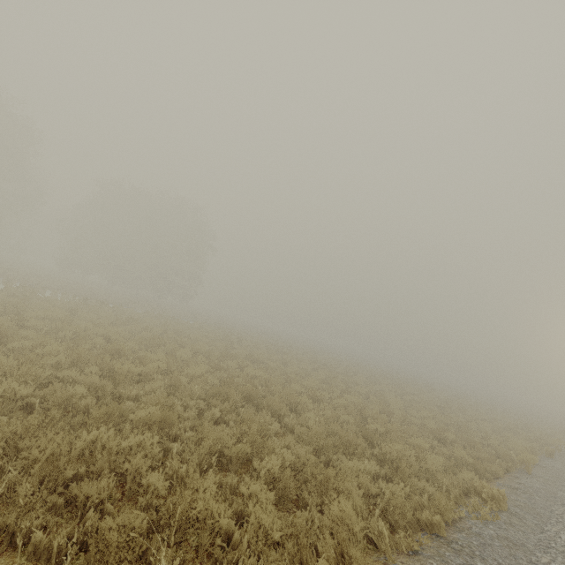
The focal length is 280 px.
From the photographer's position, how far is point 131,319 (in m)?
17.3

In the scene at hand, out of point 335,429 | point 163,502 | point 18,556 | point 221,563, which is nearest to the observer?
point 18,556

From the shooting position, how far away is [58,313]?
1251 cm

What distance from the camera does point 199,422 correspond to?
21.2 feet

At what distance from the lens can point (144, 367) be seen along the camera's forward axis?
8.44 m

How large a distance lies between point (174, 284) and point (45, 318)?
110ft

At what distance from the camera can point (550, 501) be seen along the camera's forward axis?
7.06 meters

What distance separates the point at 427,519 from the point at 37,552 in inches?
215

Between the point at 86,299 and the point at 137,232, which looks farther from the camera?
the point at 137,232

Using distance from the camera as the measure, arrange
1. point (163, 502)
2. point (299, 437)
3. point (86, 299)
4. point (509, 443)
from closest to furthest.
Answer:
1. point (163, 502)
2. point (299, 437)
3. point (509, 443)
4. point (86, 299)

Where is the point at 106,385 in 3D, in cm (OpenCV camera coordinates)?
(-429, 251, 689)

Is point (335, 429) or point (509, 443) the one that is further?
point (509, 443)

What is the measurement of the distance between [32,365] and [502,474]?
13276 mm

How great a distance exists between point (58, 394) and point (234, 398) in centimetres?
409

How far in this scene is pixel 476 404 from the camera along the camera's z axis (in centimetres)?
2669

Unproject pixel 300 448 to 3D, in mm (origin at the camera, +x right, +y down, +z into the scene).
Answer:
(393, 3617, 6141)

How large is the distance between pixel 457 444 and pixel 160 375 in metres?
10.4

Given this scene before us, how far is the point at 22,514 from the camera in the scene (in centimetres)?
308

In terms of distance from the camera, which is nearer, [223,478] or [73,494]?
[73,494]
